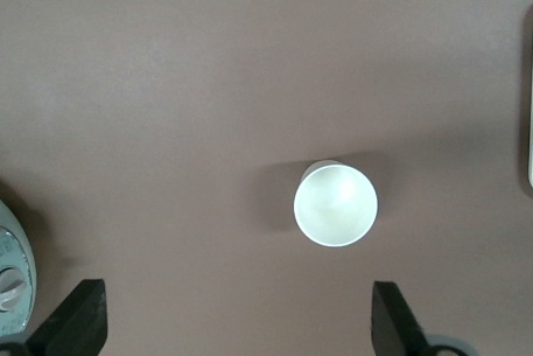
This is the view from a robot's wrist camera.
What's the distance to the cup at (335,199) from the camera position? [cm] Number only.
47.3
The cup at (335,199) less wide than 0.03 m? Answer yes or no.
No
